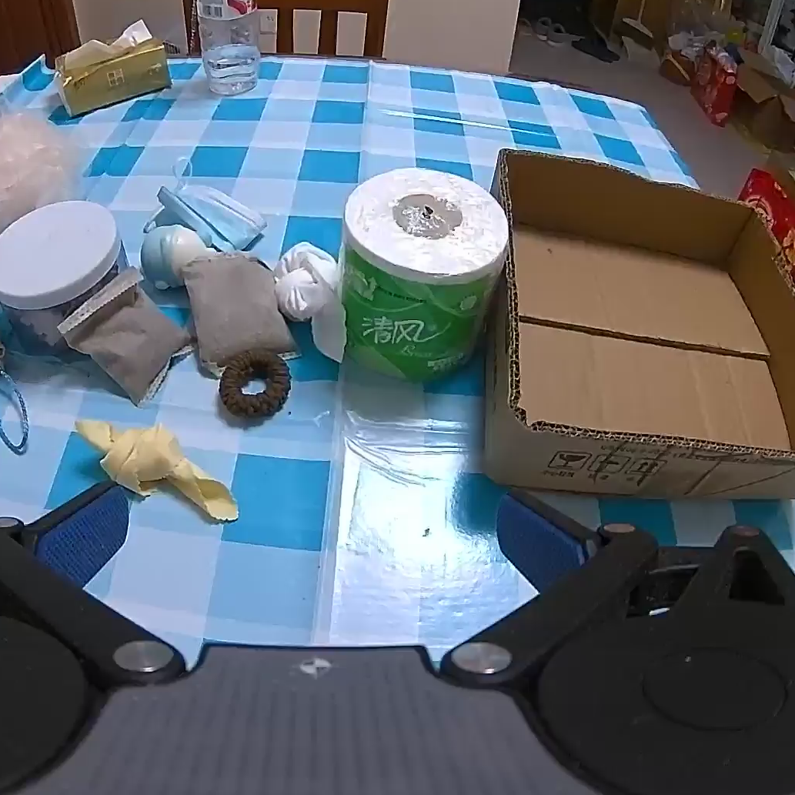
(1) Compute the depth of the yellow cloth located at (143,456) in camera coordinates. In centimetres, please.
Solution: Roughly 30.6 cm.
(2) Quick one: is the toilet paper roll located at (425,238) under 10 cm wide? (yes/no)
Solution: Yes
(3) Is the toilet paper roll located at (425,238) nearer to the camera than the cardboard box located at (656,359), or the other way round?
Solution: Pretty sure it's the toilet paper roll.
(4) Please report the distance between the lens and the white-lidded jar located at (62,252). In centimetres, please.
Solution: Somewhere near 34.3 cm.
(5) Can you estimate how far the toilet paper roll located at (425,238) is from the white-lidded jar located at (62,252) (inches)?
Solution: They're about 8.9 in apart.
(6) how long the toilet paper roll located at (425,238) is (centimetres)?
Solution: Somewhere around 13.1 cm.
